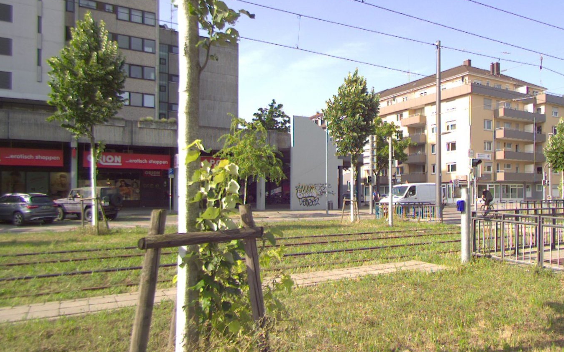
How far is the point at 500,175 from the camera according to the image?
171 ft

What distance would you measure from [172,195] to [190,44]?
84cm

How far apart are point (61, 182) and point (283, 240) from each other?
3063 cm

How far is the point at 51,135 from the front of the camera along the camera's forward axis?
2933 centimetres

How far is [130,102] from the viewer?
43.8 m

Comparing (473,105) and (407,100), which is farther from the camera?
(407,100)

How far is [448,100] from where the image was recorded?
54874 mm

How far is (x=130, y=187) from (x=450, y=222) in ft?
100

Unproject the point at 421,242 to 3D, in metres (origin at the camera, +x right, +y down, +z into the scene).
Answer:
(3.62, 1.66, 10.32)

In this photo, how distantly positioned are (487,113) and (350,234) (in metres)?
49.2

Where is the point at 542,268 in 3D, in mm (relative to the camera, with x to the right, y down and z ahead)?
(4235, 1439, 6283)

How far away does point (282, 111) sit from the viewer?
150 ft

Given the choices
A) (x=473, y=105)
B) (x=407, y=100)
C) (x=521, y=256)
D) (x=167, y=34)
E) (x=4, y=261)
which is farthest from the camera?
(x=407, y=100)

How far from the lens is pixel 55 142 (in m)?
35.7

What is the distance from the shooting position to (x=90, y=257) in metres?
8.76

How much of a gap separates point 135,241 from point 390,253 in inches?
263

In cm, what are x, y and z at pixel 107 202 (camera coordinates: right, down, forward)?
(-1044, 156, 2611)

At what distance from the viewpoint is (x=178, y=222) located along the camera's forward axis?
2444mm

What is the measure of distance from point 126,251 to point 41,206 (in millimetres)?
17365

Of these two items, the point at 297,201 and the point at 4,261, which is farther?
the point at 297,201

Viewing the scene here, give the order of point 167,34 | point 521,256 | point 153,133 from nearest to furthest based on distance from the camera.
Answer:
point 167,34 → point 521,256 → point 153,133

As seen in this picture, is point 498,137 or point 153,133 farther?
point 498,137

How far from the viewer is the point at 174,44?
96.0 inches
